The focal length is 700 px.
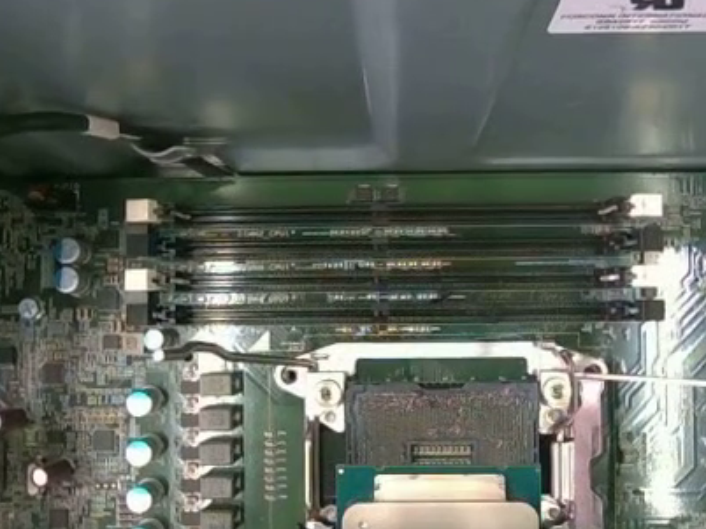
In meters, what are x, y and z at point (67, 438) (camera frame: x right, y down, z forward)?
(-0.090, 0.055, 0.223)

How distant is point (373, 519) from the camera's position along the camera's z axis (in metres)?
0.15

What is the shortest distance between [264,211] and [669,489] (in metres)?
0.15

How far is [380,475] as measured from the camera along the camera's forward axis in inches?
5.97

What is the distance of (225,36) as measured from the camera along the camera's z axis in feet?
0.41

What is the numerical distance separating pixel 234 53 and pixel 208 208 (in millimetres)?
95

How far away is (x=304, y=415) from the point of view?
21.7cm

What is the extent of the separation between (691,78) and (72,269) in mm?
178

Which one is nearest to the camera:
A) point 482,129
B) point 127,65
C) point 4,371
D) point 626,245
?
point 127,65

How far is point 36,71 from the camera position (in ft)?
0.47

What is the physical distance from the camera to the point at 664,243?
214mm

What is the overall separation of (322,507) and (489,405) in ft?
0.20

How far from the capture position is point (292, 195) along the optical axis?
0.22 meters

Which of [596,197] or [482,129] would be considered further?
[596,197]

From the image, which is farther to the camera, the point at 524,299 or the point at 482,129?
the point at 524,299

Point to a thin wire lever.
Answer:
[682, 376]

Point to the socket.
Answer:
[445,424]

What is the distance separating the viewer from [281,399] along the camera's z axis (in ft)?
0.72

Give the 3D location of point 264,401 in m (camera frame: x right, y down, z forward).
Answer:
(-0.028, 0.043, 0.219)
